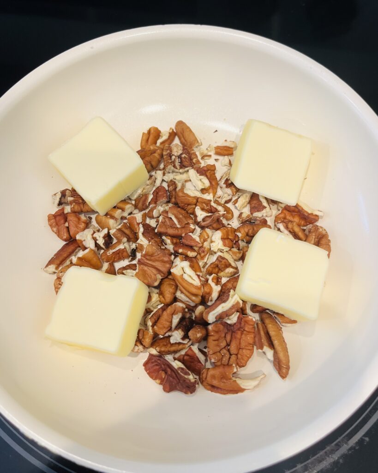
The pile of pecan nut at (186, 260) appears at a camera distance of 24.9 centimeters.
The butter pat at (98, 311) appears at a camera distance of 23.3 centimeters.
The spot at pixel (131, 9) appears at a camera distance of 30.1 centimeters.
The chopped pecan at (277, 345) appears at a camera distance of 23.5 centimeters.
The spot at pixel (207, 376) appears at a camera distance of 23.2 centimeters.
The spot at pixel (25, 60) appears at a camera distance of 29.2 centimeters.
